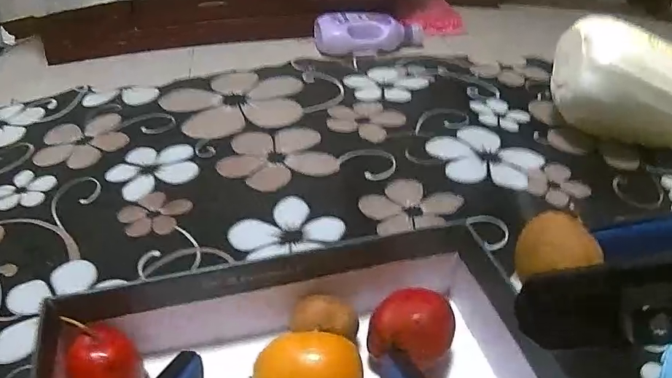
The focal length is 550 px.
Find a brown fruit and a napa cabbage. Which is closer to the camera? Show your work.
Brown fruit: at (324, 317), depth: about 20.6 cm
Napa cabbage: at (659, 95), depth: about 29.6 cm
Comparison: 20.6 < 29.6
Answer: brown fruit
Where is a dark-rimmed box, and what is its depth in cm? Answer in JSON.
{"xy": [259, 267], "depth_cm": 20.8}
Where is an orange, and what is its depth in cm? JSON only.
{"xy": [307, 375], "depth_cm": 18.0}
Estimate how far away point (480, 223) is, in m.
0.280
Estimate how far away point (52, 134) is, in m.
0.371
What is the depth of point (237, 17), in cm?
158.2
